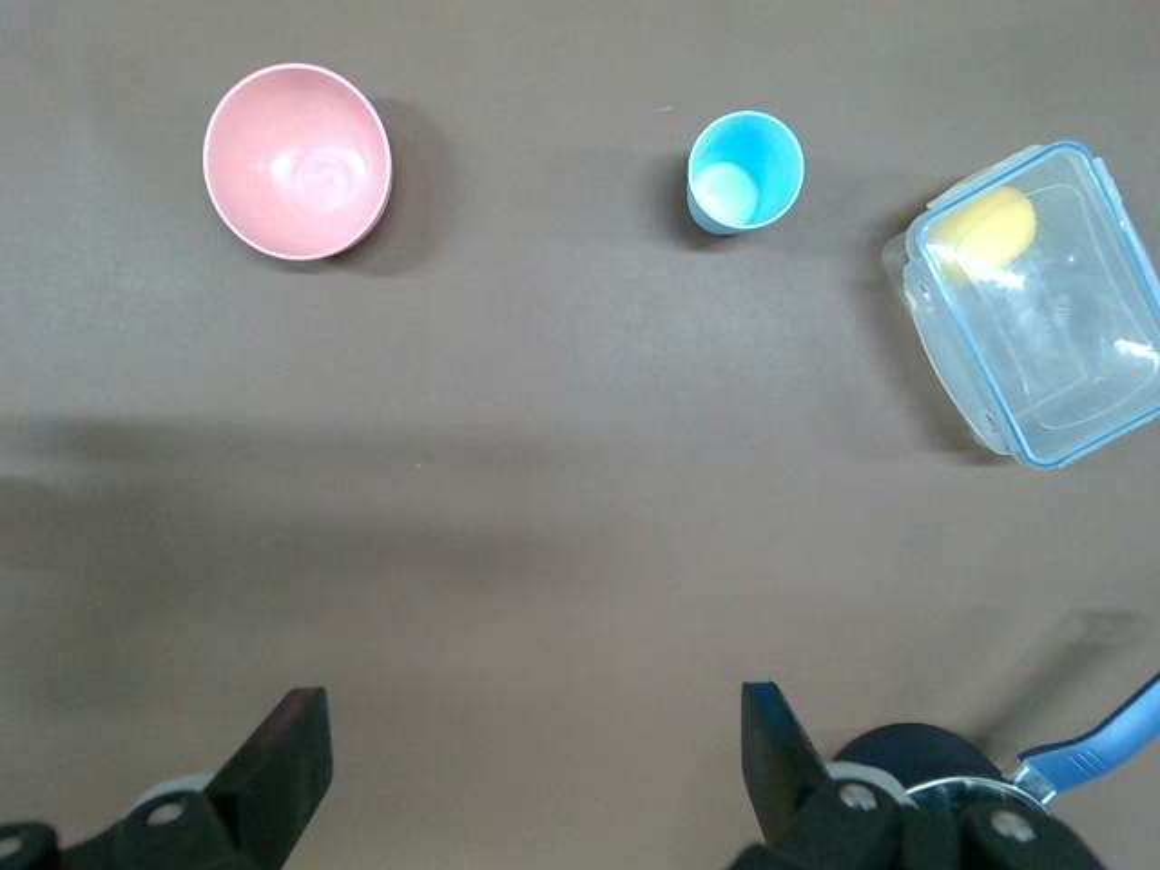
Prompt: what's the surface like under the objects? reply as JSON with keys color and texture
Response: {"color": "grayish brown", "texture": "smooth and plain"}

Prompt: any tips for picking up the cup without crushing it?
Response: Grip it gently by the sides or pinch one wall at the rim, using low force in case it's thin plastic.

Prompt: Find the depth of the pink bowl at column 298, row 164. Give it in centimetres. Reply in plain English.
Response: Relative to the camera, the pink bowl at column 298, row 164 sits at a depth of 54 cm.

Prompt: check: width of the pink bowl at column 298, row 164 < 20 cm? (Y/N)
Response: Y

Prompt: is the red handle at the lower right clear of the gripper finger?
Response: The handle at the lower right is blue, not red, and it extends out to the right of the gripper finger.

